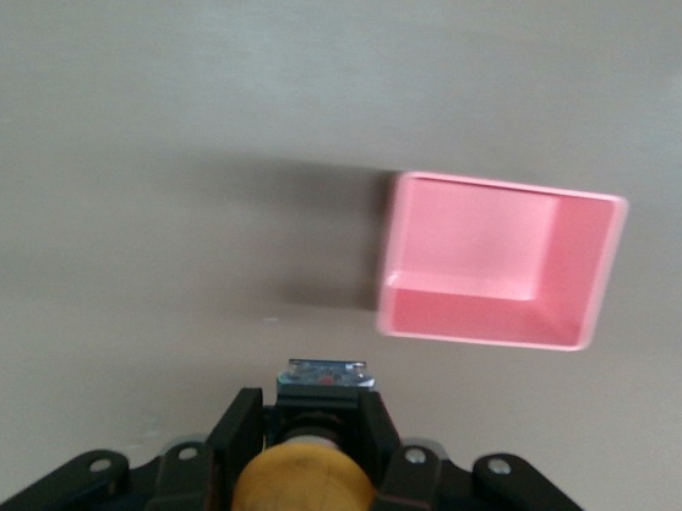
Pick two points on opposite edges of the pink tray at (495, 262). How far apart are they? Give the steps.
Physical size ≈ 15.3 cm
Edge pixels: (386, 250), (606, 278)
Size in pixels = √((606 - 386)² + (278 - 250)²) = 222 px
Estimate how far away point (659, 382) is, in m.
0.419
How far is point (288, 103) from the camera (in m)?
0.336
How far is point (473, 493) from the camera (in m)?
0.104
